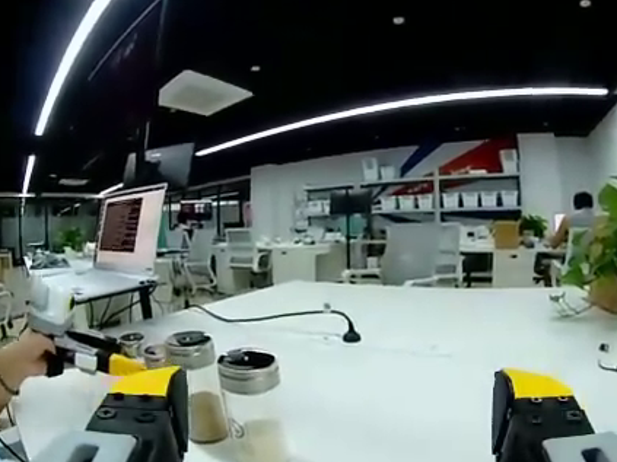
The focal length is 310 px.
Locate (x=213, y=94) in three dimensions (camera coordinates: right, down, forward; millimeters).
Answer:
(-1124, -1569, 3199)

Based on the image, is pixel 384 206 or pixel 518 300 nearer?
pixel 518 300

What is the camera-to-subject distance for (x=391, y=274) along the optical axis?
207.6 centimetres

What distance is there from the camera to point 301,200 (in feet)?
19.429

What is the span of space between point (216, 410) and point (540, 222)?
3.323 meters

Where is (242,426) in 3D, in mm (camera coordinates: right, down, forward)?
(-62, 171, 228)

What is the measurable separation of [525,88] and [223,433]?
395.5 cm

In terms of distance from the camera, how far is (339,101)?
12.756 feet

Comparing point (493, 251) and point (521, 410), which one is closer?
point (521, 410)

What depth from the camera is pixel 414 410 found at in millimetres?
326

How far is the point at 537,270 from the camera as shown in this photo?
2254 millimetres

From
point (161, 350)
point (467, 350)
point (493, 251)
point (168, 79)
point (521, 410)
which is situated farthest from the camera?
point (168, 79)

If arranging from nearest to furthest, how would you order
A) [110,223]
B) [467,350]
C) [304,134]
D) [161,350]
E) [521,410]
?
[521,410] < [161,350] < [467,350] < [110,223] < [304,134]

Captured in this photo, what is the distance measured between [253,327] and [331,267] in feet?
12.107

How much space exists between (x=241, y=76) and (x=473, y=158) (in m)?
3.895

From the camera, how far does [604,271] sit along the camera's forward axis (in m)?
0.428

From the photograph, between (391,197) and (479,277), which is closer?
(479,277)

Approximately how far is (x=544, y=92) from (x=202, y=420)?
13.267ft

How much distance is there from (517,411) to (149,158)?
2372 mm

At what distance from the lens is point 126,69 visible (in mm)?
653

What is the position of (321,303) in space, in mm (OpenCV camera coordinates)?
(39, 231, 958)

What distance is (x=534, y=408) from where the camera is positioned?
2.53 inches

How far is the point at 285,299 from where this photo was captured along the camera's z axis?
1.039 m
